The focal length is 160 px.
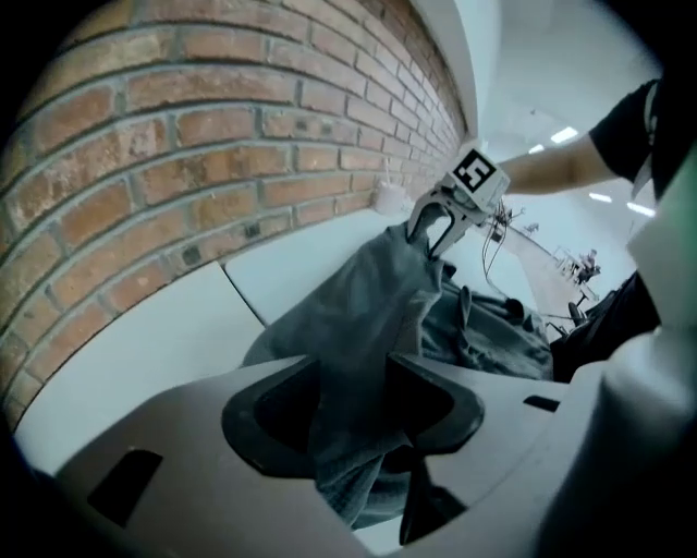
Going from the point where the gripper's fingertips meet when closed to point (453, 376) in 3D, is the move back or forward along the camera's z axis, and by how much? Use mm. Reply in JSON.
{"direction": "back", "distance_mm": 54}

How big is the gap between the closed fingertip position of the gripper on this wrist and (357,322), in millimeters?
40

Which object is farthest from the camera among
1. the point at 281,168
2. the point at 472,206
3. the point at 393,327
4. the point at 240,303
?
the point at 281,168

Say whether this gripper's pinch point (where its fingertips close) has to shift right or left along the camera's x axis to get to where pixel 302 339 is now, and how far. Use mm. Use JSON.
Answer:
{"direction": "left", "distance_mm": 50}

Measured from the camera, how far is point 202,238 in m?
0.195

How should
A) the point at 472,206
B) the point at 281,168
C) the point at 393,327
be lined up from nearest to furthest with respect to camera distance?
the point at 393,327 < the point at 472,206 < the point at 281,168

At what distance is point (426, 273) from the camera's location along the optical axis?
0.843ft

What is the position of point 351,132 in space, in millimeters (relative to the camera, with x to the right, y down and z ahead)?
(-3, -332, 300)

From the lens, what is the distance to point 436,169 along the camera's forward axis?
3.053ft

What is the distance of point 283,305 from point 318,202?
260 millimetres

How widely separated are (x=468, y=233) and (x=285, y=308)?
716 mm

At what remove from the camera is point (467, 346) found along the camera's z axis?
0.180 m

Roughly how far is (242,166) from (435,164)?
43.90 inches

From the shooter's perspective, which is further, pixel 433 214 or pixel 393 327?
pixel 433 214

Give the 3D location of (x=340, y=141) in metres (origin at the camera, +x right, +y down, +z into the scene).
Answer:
(-0.026, -0.300, 0.296)

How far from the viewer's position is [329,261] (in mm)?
292

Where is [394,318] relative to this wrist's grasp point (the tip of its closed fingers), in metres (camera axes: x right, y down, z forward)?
(0.034, -0.013, 0.046)

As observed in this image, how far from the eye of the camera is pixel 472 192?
0.640ft

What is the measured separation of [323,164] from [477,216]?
1.017ft

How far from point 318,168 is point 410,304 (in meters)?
0.317

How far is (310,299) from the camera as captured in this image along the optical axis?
197 millimetres

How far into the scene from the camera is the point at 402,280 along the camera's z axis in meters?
0.238

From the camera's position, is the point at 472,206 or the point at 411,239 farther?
the point at 411,239

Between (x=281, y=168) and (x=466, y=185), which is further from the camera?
(x=281, y=168)

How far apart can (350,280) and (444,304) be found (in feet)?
0.482

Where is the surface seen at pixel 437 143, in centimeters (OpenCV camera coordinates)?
(48.3, -76.9, 71.5)

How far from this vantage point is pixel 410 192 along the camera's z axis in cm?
77.0
